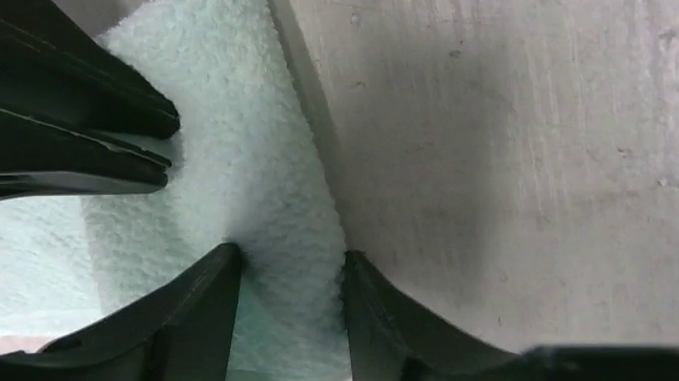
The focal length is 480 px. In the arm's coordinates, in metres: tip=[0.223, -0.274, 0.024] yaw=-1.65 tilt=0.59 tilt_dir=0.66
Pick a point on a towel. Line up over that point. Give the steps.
Towel: pixel (44, 265)
Where the gripper would land: (290, 258)
Offset right in the image: about -0.127 m
Offset up in the image: about -0.040 m
Image right, in the arm's axes = (cos(yaw), sin(yaw)) = (cos(-1.65), sin(-1.65)) = (-0.079, -0.997)
Image up, in the arm's axes = (-sin(yaw), cos(yaw)) = (0.997, -0.079)
Move = offset right * image right + offset up * image up = -0.127 * (-0.079, -0.997) + (-0.040) * (0.997, -0.079) = (-0.030, 0.130) m
Goal = tip + move = (0.223, -0.274) + (-0.030, 0.130) = (0.193, -0.144) m
Distance to move = sqrt((-0.030)^2 + 0.130^2) = 0.133 m
Lined up already (within 0.02 m)? 0.133 >= 0.02, so no
